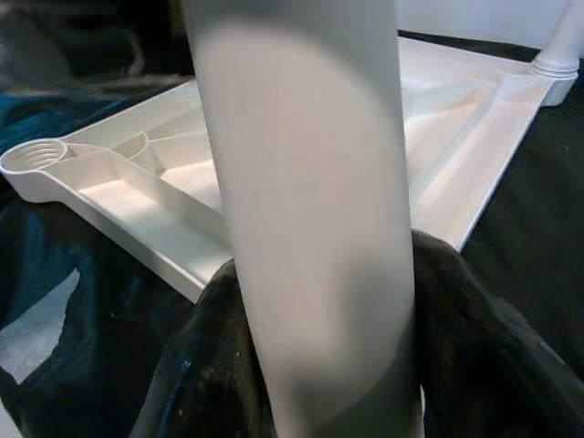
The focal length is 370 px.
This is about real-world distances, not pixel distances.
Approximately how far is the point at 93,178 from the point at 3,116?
135 millimetres

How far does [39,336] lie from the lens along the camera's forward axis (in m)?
0.198

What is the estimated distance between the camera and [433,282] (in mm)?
66

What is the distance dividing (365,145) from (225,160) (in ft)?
0.074

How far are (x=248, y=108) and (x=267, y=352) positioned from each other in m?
0.042

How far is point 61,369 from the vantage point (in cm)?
18.7

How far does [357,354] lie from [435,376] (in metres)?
0.014

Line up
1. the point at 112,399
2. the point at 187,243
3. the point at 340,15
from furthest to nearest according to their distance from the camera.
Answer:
the point at 187,243 > the point at 112,399 > the point at 340,15

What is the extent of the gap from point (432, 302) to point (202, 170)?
0.883ft

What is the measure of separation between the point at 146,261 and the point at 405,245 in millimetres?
201

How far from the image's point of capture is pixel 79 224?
259mm

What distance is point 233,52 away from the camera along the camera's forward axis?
56 mm

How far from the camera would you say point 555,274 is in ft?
0.875

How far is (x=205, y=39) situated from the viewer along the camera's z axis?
0.189 feet

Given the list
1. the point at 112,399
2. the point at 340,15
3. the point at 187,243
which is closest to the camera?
the point at 340,15

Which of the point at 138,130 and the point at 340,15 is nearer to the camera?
the point at 340,15

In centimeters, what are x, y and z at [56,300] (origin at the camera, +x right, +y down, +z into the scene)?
(-13.8, 5.1, 21.4)

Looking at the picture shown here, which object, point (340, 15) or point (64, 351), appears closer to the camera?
point (340, 15)

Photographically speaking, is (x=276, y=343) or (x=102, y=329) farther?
(x=102, y=329)

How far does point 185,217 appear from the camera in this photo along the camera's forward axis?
26.6 centimetres

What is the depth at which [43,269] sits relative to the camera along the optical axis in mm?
229

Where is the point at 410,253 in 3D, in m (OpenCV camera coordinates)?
(0.021, 0.007, 0.067)

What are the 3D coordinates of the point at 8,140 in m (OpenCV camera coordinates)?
(-0.234, -0.060, 0.304)
